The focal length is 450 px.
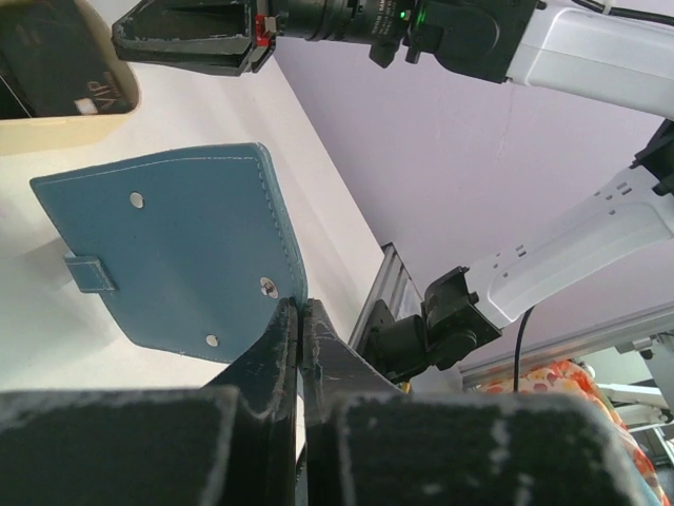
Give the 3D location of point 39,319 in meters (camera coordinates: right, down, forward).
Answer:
(-0.155, 0.035, 0.223)

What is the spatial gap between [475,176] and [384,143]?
163 millimetres

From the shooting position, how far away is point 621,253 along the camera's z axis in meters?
0.430

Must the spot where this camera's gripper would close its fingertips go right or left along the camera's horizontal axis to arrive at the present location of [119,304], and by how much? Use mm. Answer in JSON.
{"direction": "left", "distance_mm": 89}

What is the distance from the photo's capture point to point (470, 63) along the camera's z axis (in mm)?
328

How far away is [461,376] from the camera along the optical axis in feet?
2.914

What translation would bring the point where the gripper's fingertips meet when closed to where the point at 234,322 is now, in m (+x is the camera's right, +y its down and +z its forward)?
(-0.027, 0.007, 0.017)

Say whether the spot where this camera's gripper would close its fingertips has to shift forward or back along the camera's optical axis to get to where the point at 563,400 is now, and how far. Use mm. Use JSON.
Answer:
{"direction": "back", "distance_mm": 114}

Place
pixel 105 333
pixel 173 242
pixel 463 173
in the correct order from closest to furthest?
pixel 173 242
pixel 105 333
pixel 463 173

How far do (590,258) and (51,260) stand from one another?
1.447ft

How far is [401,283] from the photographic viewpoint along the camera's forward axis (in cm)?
80.8

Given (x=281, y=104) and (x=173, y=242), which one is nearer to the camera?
(x=173, y=242)

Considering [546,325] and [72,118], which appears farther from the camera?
[546,325]

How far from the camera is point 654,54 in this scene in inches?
13.03

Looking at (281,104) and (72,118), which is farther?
(281,104)

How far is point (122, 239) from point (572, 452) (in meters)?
0.171

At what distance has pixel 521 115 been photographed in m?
0.732

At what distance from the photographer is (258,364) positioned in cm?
9.0

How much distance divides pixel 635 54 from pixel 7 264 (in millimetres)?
421

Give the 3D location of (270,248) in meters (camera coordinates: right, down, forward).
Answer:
(-0.020, -0.001, 0.136)

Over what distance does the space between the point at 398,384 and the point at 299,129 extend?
0.394 m

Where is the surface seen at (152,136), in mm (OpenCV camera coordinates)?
(-154, -97, 366)

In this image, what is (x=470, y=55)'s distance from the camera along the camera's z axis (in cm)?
32.3

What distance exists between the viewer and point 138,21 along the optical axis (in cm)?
26.3

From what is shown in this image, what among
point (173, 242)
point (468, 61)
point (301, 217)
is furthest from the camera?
point (301, 217)

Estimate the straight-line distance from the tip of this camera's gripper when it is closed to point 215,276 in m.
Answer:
0.033

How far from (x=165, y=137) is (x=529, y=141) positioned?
586 millimetres
